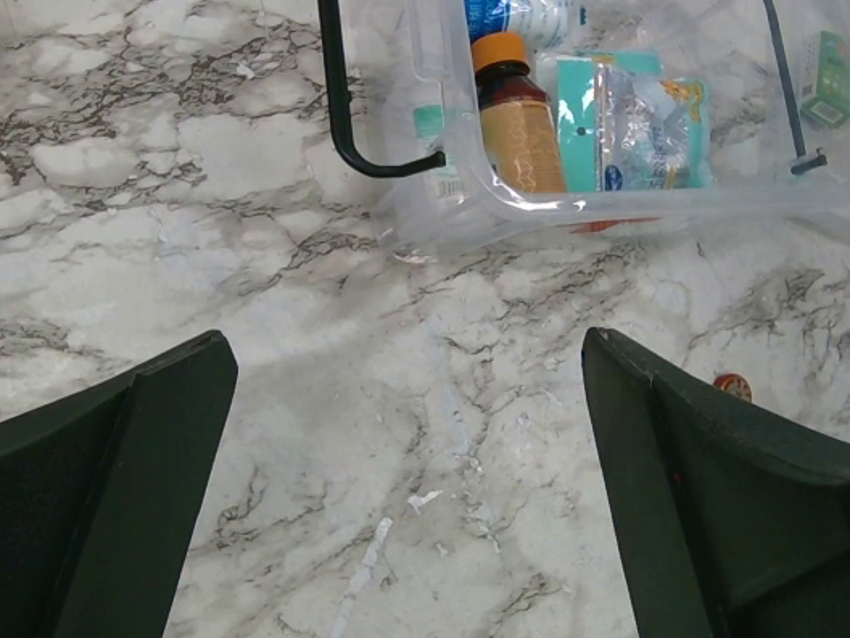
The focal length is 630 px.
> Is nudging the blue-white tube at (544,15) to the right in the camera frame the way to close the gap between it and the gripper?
no
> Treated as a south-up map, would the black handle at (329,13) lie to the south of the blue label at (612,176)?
yes
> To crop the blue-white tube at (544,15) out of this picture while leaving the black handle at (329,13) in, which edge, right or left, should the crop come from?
right
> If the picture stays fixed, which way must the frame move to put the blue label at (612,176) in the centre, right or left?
right
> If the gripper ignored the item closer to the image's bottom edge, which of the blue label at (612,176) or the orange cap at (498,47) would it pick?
the orange cap
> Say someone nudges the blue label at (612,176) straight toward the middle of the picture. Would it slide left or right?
left
